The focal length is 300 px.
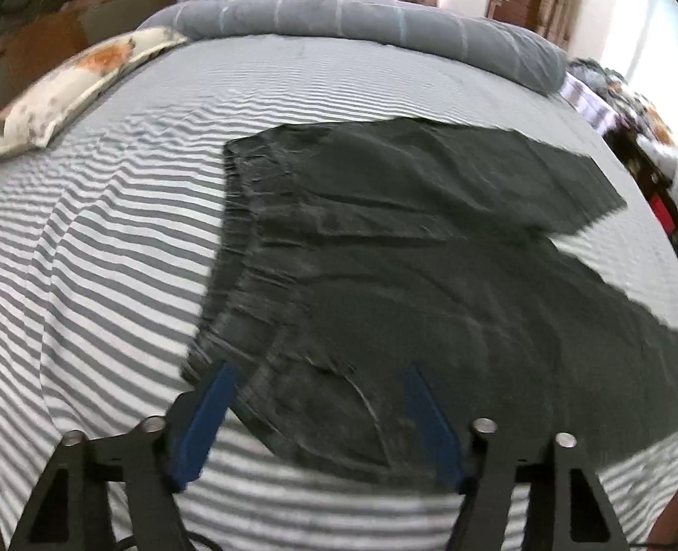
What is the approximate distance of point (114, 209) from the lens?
26.8 cm

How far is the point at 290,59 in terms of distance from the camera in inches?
21.94

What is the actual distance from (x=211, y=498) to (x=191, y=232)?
228mm

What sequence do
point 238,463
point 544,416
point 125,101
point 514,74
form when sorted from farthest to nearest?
point 514,74 → point 125,101 → point 544,416 → point 238,463

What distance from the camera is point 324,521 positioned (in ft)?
0.509

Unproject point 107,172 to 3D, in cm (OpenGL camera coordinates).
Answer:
(-30.8, 14.2, -30.2)

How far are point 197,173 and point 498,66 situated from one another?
39.96 inches

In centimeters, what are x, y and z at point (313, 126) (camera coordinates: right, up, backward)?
(-3.0, 19.3, -36.0)

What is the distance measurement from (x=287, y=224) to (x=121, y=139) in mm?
341

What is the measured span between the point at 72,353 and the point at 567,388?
448 millimetres

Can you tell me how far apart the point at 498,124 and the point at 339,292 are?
502mm

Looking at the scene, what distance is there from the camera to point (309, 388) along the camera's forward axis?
0.650ft

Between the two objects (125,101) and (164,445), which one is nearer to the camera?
(164,445)

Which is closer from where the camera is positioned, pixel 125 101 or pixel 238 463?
pixel 238 463

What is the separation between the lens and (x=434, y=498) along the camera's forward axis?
0.171m

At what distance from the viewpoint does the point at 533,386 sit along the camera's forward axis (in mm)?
211

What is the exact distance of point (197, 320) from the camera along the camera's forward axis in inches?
8.55

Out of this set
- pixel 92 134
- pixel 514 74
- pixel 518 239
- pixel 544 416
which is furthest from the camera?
pixel 514 74

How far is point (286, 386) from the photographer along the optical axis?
0.197m

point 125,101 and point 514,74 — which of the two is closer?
point 125,101

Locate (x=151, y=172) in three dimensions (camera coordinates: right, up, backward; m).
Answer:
(-0.229, 0.129, -0.305)

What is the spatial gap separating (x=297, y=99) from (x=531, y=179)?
0.390m

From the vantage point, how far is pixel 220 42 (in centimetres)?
67.8
